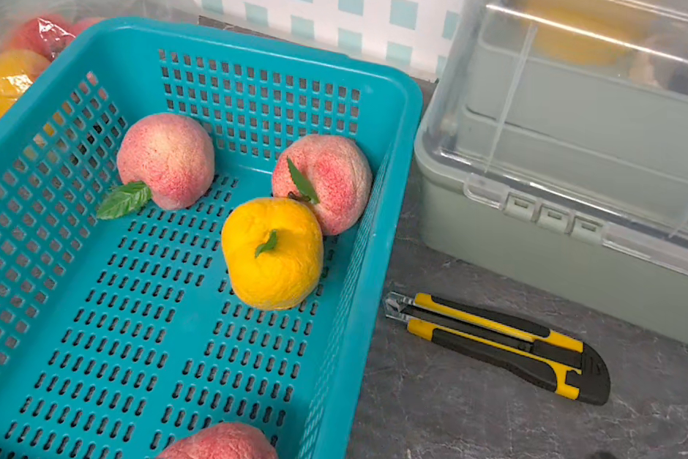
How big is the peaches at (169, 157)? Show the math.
True span ≈ 6.0 cm
Endpoints: (149, 189), (194, 120)
Apparent span = sqrt((194 - 149)^2 + (189 - 120)^2) = 82 px
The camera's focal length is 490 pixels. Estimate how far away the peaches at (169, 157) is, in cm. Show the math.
Depth = focal length * true span / apparent span = 490 * 6.0 / 82 = 35.9 cm
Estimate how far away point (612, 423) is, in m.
0.339
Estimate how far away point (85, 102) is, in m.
0.371
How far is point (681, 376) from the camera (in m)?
0.360
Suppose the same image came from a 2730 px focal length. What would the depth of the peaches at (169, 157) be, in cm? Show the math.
Depth = focal length * true span / apparent span = 2730 * 6.0 / 82 = 199.8 cm
